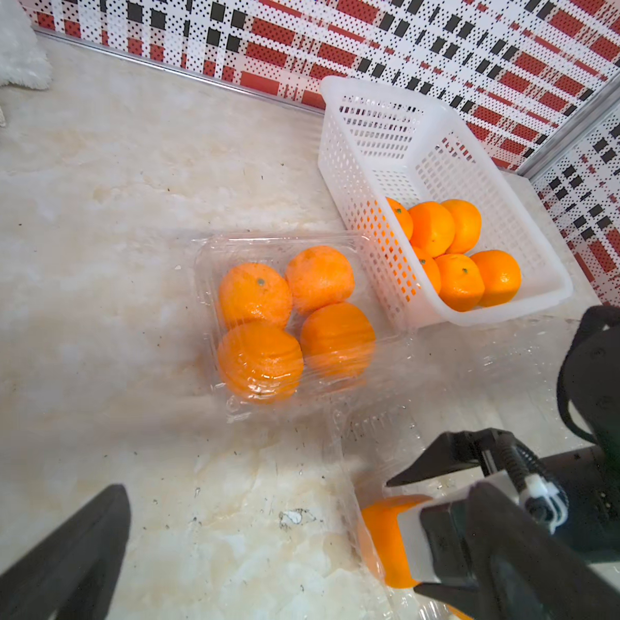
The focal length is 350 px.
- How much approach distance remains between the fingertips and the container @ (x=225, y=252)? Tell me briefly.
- The container @ (x=225, y=252): 31.2 cm.
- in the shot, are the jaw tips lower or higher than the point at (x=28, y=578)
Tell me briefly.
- In the shot, the jaw tips appear higher than the point at (x=28, y=578).
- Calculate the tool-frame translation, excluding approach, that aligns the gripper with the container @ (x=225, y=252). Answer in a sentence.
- Go 8.0 cm left and 3.8 cm down.
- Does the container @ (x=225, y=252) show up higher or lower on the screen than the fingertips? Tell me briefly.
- In the image, the container @ (x=225, y=252) appears higher than the fingertips.
